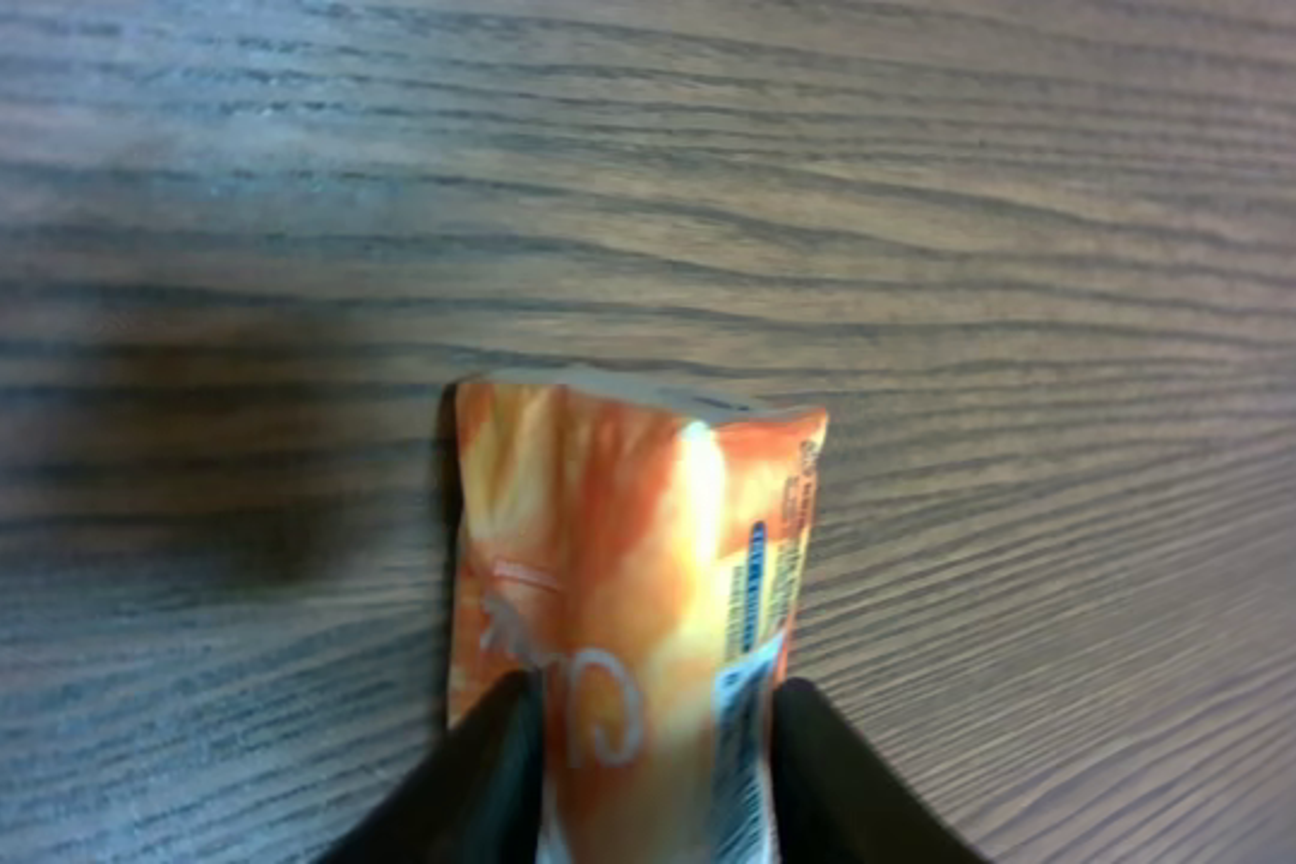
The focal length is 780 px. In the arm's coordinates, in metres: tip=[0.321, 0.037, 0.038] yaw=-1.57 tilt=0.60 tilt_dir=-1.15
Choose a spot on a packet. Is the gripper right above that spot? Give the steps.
Packet: at (637, 478)
Going straight down, the gripper lands at: (663, 714)
Gap right in the picture ≈ -0.007 m
Gap up in the picture ≈ 0.032 m
Picture right, in the arm's axes = (cos(yaw), sin(yaw)) = (cos(-1.57), sin(-1.57)) = (0.001, -1.000)
Picture up, in the arm's axes = (-sin(yaw), cos(yaw)) = (1.000, 0.001)
Move = gap right × picture right + gap up × picture up = -0.007 × (0.001, -1.000) + 0.032 × (1.000, 0.001) = (0.032, 0.007) m
Target = tip + move = (0.321, 0.037) + (0.032, 0.007) = (0.353, 0.044) m
Length of the move = √(0.032² + 0.007²) = 0.033 m
Lined up (within 0.02 m)? 0.033 ≥ 0.02, so no
